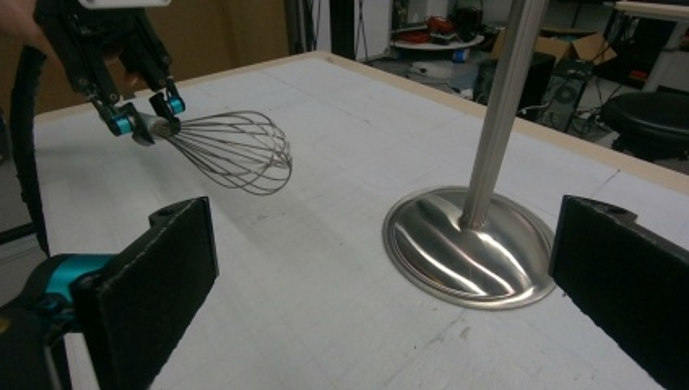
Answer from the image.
The range offset of pixel (75, 142) beyond pixel (512, 345) is 25.0 cm.
Seen from the camera, pixel (610, 296) lies at a depth of 7.2 cm.
Pixel (390, 39) has a depth from the camera of 278.0 cm.
The distance from the camera to pixel (590, 163) is 39.3 cm.
Weighing pixel (441, 69) against pixel (244, 335) for camera distance, the nearer is pixel (244, 335).
The estimated distance from pixel (244, 335) to pixel (610, 296) is 21.5 cm.
The vector from pixel (512, 345) to pixel (75, 142) has a length of 55.8 cm.
